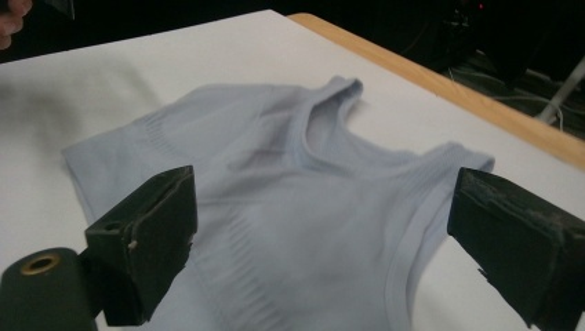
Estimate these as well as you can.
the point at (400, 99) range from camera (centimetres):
40.4
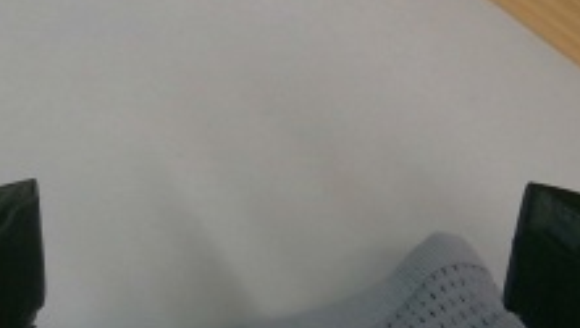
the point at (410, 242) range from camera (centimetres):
19.0
